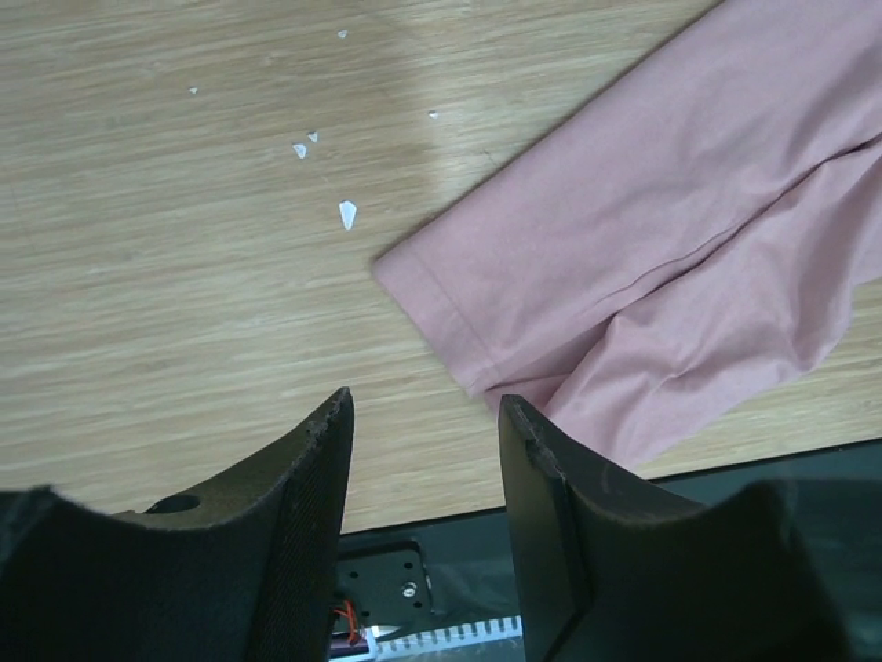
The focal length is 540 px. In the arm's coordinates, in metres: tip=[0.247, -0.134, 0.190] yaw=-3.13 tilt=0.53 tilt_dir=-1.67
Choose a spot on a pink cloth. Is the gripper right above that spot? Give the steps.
Pink cloth: pixel (659, 265)
Where the gripper would land: (413, 260)
Offset right in the picture ≈ 0.150 m
Offset up in the picture ≈ -0.005 m
Picture right, in the arm's axes = (cos(yaw), sin(yaw)) = (cos(-3.13), sin(-3.13)) = (-1.000, -0.012)
Picture up, in the arm's axes = (-sin(yaw), cos(yaw)) = (0.012, -1.000)
Move = offset right × picture right + offset up × picture up = 0.150 × (-1.000, -0.012) + (-0.005) × (0.012, -1.000) = (-0.150, 0.003) m
New position = tip + move = (0.247, -0.134) + (-0.150, 0.003) = (0.097, -0.131) m
Length of the move = √((-0.150)² + 0.003²) = 0.150 m
Lined up (within 0.02 m)? 0.150 ≥ 0.02, so no
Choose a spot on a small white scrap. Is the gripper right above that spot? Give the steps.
Small white scrap: pixel (347, 210)
Where the gripper would land: (413, 260)
Offset right in the picture ≈ -0.037 m
Offset up in the picture ≈ 0.029 m
Picture right, in the arm's axes = (cos(yaw), sin(yaw)) = (cos(-3.13), sin(-3.13)) = (-1.000, -0.012)
Picture up, in the arm's axes = (-sin(yaw), cos(yaw)) = (0.012, -1.000)
Move = offset right × picture right + offset up × picture up = -0.037 × (-1.000, -0.012) + 0.029 × (0.012, -1.000) = (0.037, -0.029) m
New position = tip + move = (0.247, -0.134) + (0.037, -0.029) = (0.284, -0.163) m
Length of the move = √(0.037² + (-0.029)²) = 0.047 m
Lined up (within 0.02 m)? 0.047 ≥ 0.02, so no
